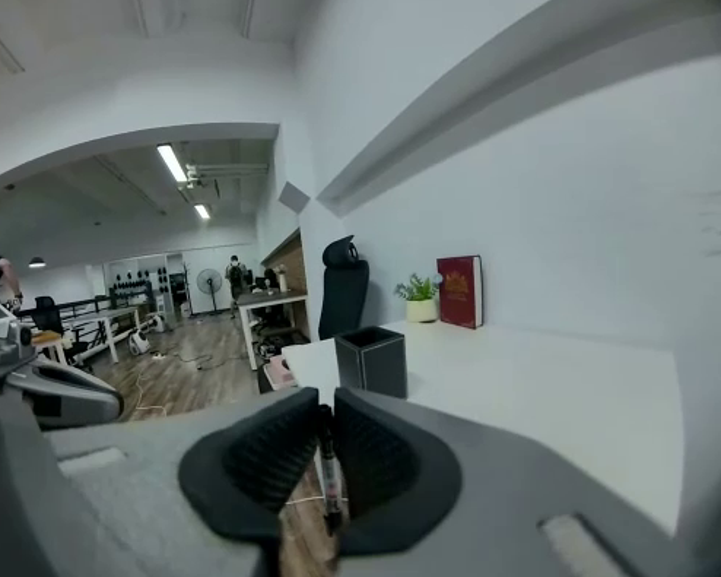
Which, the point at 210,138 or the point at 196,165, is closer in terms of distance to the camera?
the point at 210,138

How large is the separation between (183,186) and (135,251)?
2.392 metres

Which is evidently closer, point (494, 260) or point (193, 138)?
point (494, 260)

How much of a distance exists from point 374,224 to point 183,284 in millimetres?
5199

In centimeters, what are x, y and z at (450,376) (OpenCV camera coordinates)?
(18.3, 17.5, 42.4)

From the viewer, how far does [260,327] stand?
3566 mm

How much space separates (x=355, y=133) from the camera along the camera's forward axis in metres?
0.872

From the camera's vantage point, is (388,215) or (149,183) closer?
(388,215)

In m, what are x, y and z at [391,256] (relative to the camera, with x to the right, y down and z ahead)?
(0.155, -0.155, 1.071)

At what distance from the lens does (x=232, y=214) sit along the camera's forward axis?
4.492 meters

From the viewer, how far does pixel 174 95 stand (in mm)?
944

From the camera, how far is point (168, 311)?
401.0 cm

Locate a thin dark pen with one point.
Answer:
(330, 469)

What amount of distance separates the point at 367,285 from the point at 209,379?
208.0cm

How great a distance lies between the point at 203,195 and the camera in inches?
136.11

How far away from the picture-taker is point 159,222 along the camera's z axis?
375.4 cm

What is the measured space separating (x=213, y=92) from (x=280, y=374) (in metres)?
2.052

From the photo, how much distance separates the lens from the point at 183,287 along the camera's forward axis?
418.3 cm
